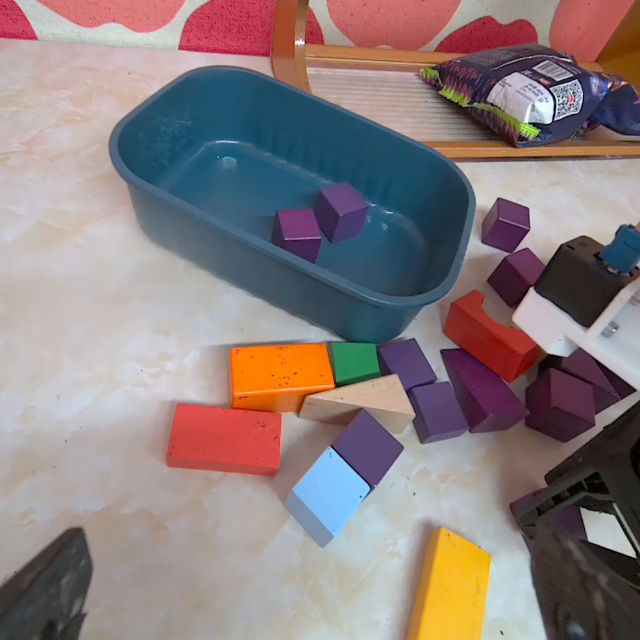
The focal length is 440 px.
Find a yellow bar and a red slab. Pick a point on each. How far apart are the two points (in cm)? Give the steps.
Yellow bar: pixel (446, 612), depth ≈ 21.1 cm
Red slab: pixel (224, 438), depth ≈ 23.7 cm
Offset across the image ≈ 13.3 cm
Depth offset = 23.7 − 21.1 = 2.6 cm
Straight-line distance = √(offset across the image² + depth offset²) = √(13.3² + 2.6²) = 13.6 cm
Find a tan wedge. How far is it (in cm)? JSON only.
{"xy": [359, 399], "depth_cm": 25.0}
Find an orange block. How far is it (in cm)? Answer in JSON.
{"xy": [280, 375], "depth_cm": 25.0}
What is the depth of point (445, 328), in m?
0.32
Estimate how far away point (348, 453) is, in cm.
23.1
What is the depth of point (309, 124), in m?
0.37
